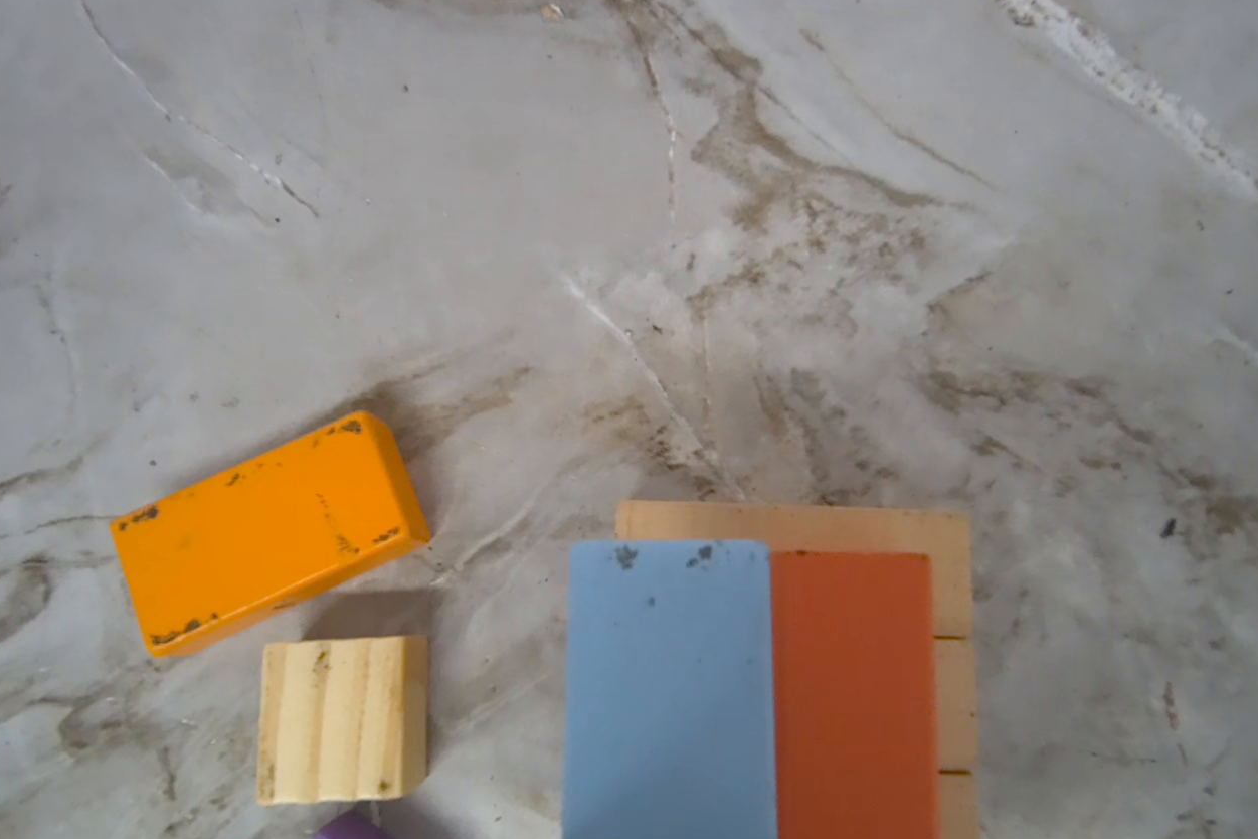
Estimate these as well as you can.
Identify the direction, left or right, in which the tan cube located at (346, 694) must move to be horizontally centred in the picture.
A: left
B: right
B
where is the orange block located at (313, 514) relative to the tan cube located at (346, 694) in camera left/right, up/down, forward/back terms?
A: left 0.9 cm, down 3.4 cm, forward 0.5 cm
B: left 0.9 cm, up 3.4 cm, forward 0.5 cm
B
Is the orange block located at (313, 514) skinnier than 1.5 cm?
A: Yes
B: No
B
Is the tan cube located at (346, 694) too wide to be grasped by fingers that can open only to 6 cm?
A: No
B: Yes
A
